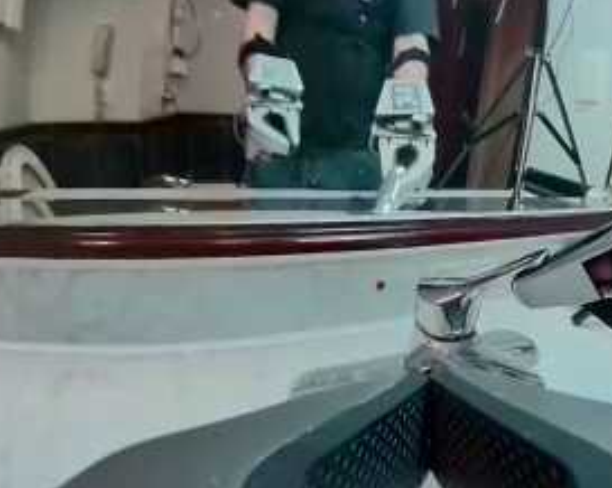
Q: Compute the depth of point (x=382, y=224) in camera coordinates. Give it in mm.
A: approx. 348 mm
Q: Camera distance of the faucet at (x=451, y=303)? Give it in mm.
A: approx. 254 mm
Q: Length of the straight line joining the faucet at (x=451, y=303) and point (x=335, y=327)? Give it in mm.
A: approx. 162 mm
Q: When you look at this picture and think about how far things are from the camera, which would you say is nearer, point (x=543, y=330) or point (x=570, y=66)?
A: point (x=543, y=330)
